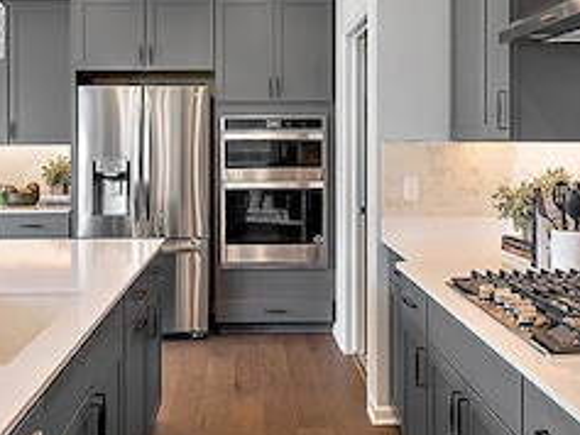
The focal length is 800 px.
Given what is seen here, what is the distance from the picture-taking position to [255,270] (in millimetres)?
5578

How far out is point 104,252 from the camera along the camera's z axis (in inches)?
128

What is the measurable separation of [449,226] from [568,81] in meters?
1.08

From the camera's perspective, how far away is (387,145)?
12.0 feet

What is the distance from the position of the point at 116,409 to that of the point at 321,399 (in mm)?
1846

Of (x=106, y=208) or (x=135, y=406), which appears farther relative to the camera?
(x=106, y=208)

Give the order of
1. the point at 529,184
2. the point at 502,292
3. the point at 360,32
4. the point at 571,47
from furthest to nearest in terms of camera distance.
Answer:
1. the point at 360,32
2. the point at 529,184
3. the point at 571,47
4. the point at 502,292

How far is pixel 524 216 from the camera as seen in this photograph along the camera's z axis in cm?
309

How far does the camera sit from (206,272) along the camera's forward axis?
5.47 m

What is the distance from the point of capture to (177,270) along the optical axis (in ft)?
17.8

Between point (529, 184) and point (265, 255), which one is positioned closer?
point (529, 184)

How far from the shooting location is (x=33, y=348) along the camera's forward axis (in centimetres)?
176

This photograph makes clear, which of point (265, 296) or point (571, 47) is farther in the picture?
point (265, 296)

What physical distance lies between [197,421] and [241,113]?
2.32 m

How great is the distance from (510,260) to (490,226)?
0.57 metres

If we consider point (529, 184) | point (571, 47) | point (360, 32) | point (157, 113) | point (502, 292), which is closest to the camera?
point (502, 292)

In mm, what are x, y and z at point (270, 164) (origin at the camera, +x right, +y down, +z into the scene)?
(-139, -369, 5468)

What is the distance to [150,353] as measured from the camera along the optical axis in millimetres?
3409

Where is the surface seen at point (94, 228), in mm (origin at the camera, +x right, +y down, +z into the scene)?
(-1328, 65, 5417)

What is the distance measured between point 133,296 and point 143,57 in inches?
118

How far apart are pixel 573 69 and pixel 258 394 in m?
2.39

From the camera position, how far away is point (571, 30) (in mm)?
2395

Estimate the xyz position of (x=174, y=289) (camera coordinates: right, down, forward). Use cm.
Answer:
(-78, 47, 544)
